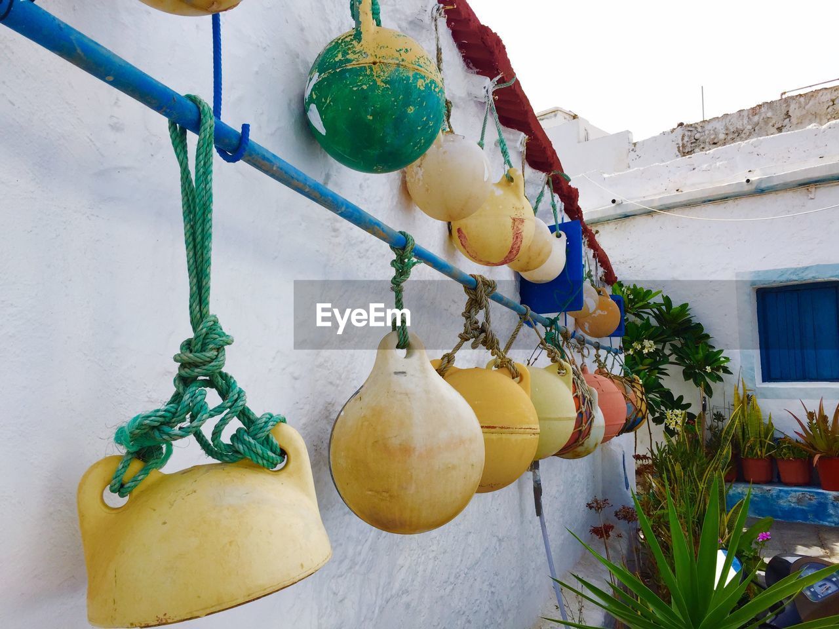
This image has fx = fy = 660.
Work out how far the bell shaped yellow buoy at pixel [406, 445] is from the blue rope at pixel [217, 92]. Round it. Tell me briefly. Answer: Roughly 0.60m in a straight line.
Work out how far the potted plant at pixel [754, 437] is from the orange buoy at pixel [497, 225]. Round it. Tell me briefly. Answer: Roughly 3.54m in a straight line.
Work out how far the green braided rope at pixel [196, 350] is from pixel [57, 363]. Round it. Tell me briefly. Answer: Roughly 0.20m in a straight line.
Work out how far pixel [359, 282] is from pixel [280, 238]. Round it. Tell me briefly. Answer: Roughly 0.27m in a straight line.
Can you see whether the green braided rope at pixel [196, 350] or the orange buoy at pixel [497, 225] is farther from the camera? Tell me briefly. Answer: Looks like the orange buoy.
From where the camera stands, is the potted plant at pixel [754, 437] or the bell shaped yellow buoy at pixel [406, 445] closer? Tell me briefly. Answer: The bell shaped yellow buoy, by the look of it.
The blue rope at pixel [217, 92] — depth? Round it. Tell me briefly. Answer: Its depth is about 0.97m.
